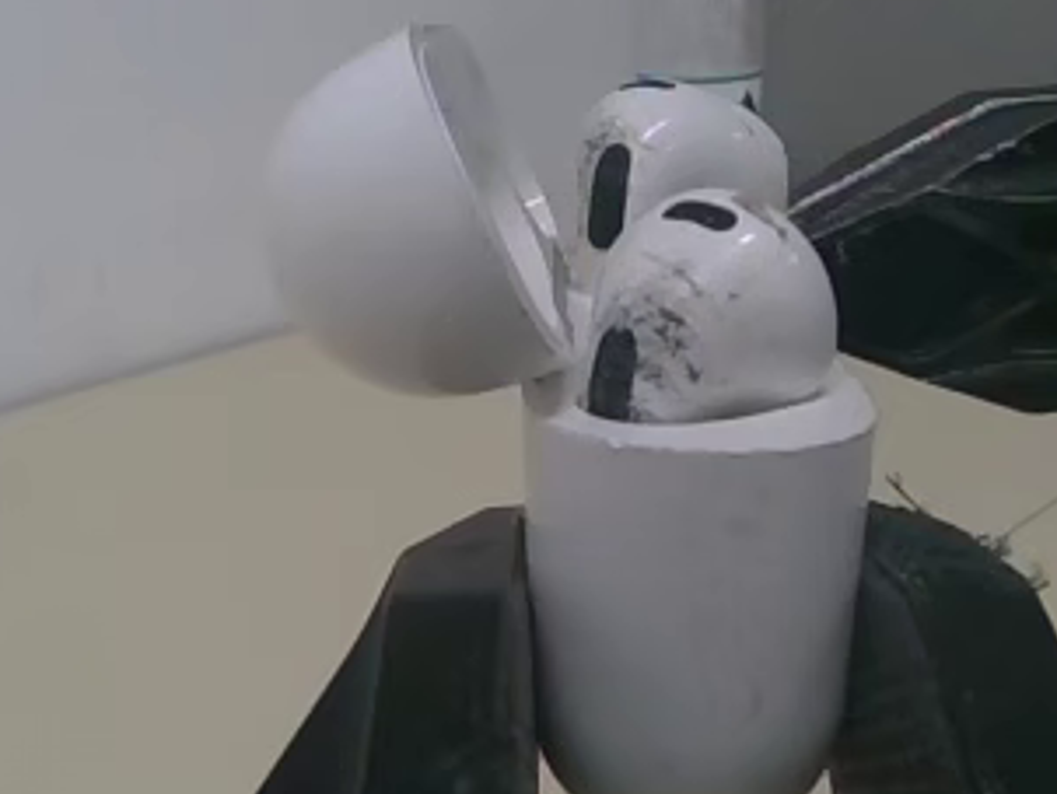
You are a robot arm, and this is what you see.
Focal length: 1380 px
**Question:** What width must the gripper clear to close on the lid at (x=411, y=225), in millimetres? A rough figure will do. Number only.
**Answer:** 16

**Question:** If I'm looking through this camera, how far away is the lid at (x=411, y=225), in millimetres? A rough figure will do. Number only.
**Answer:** 74

